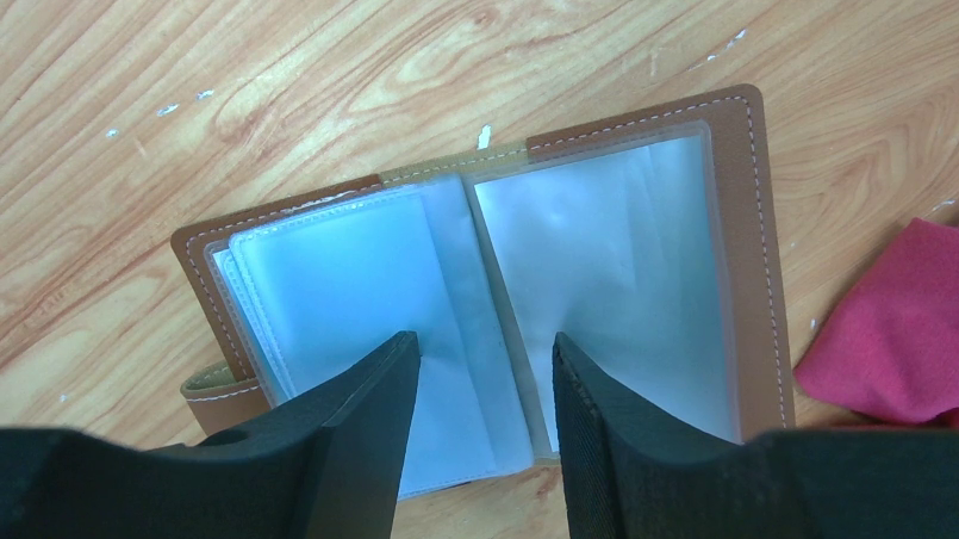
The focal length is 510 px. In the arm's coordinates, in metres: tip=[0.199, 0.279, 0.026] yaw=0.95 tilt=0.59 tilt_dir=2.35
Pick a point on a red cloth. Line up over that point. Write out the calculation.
Red cloth: pixel (907, 361)
Where the gripper would land: (480, 343)
Error right in the image: about 0.123 m
Error up in the image: about -0.005 m
Image right, in the arm's axes = (cos(yaw), sin(yaw)) = (cos(0.95), sin(0.95)) = (0.582, 0.813)
Image up, in the arm's axes = (-sin(yaw), cos(yaw)) = (-0.813, 0.582)
Move = error right * image right + error up * image up = 0.123 * (0.582, 0.813) + (-0.005) * (-0.813, 0.582) = (0.076, 0.097) m
Goal = tip + move = (0.199, 0.279) + (0.076, 0.097) = (0.275, 0.376) m
Length of the move = sqrt(0.076^2 + 0.097^2) = 0.123 m
Lined up before the move (within 0.02 m)? 0.123 >= 0.02, so no
